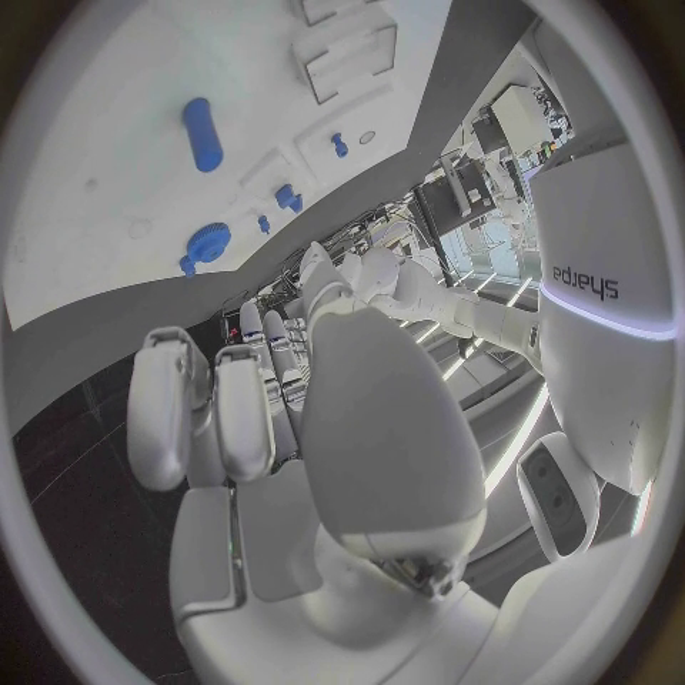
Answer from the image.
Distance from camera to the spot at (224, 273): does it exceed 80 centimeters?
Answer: No.
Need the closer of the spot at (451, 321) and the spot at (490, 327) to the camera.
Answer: spot at (490, 327)
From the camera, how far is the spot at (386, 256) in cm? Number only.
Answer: 34.4
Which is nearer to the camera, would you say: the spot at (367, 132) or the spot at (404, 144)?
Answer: spot at (367, 132)
